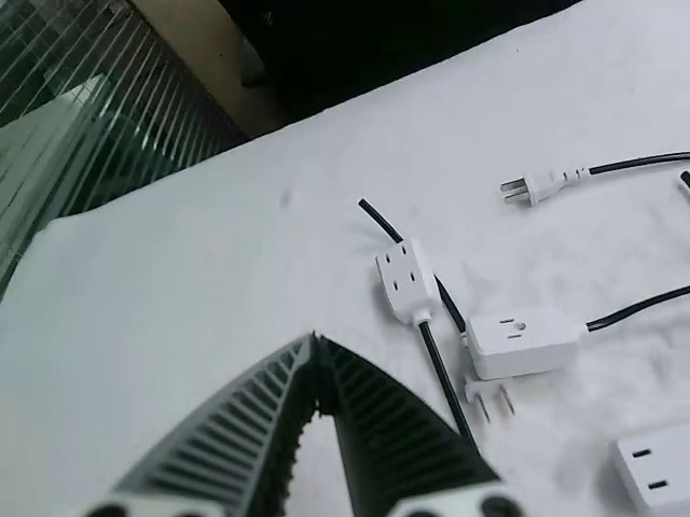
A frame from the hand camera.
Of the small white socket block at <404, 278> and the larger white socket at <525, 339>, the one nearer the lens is the larger white socket.
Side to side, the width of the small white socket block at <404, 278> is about 3.1 centimeters.
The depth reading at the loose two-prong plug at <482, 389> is 25.2 centimeters.
